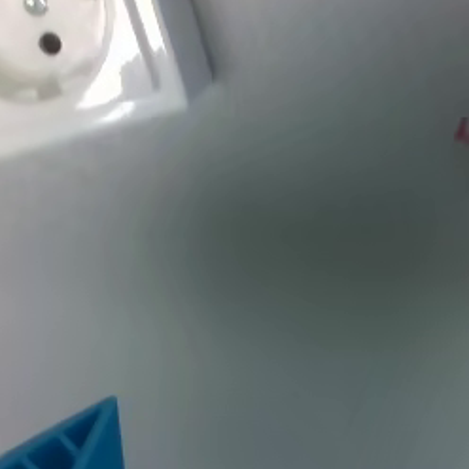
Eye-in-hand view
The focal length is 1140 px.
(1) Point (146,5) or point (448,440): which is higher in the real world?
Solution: point (146,5)
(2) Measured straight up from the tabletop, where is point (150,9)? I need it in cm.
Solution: roughly 4.1 cm
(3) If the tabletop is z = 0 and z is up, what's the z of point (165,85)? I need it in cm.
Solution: roughly 4.4 cm
